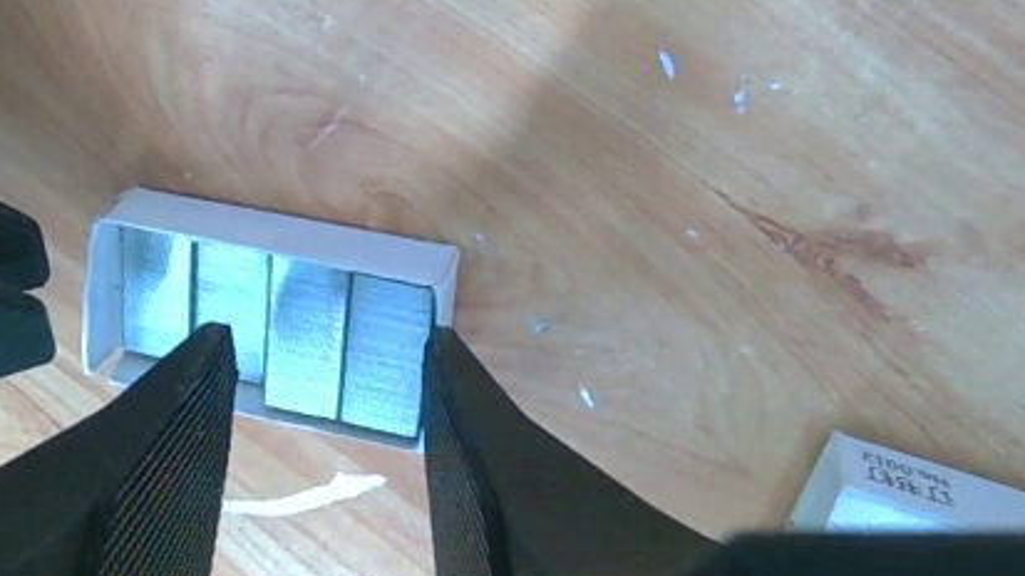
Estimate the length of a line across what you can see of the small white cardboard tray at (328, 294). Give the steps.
Physical size ≈ 3.2 cm
Edges: (245, 410), (282, 218)
Apparent size = √((282 - 245)² + (410 - 218)²) = 196 px
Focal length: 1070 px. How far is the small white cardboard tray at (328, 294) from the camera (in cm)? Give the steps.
Distance from the camera = focal length · physical size / apparent size = 1070 · 3.2 / 196 = 17.5 cm
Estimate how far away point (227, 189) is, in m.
0.17
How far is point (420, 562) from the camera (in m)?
0.19
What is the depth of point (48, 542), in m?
0.07
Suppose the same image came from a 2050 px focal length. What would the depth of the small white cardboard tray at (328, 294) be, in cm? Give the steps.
Distance from the camera = focal length · physical size / apparent size = 2050 · 3.2 / 196 = 33.5 cm
